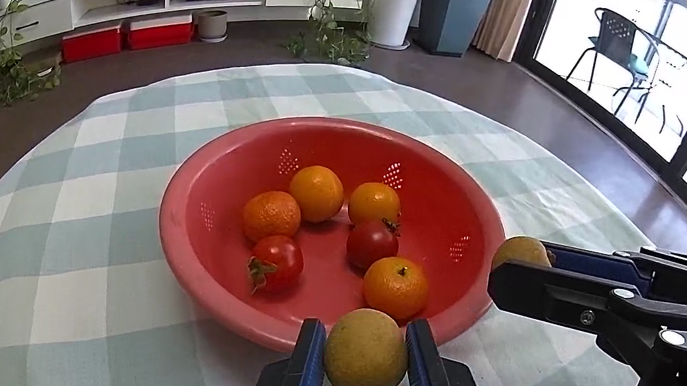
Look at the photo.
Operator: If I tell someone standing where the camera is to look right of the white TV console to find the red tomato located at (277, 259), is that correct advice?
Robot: yes
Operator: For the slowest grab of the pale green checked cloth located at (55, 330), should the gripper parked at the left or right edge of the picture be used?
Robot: right
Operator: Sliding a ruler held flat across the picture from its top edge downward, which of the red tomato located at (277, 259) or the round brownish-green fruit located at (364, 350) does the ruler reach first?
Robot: the red tomato
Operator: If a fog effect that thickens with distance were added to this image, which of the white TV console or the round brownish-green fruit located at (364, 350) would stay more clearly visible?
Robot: the round brownish-green fruit
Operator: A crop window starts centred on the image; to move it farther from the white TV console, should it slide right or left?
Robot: right
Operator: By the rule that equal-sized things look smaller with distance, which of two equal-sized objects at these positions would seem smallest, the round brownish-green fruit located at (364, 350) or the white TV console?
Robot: the white TV console
